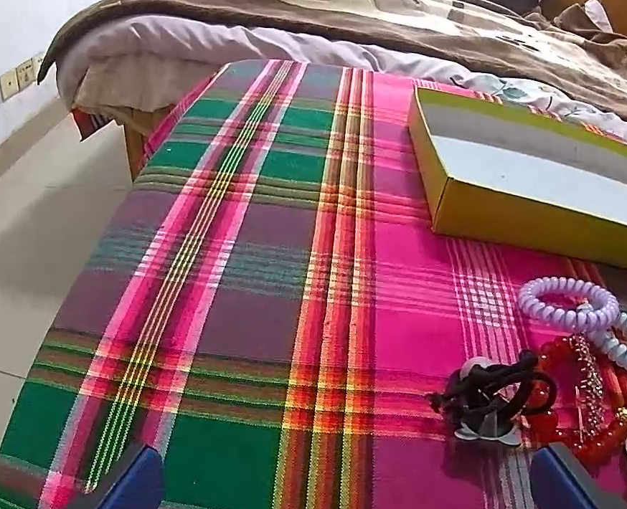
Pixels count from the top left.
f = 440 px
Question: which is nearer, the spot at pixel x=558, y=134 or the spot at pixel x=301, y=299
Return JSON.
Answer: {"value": "spot at pixel x=301, y=299"}

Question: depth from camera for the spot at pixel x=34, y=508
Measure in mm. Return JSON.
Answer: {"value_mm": 104}

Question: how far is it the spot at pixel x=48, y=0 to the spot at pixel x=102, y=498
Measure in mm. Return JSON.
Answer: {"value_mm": 1751}

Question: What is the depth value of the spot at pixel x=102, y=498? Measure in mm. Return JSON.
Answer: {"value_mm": 76}

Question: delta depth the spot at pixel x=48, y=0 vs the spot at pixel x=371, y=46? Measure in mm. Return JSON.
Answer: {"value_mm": 481}

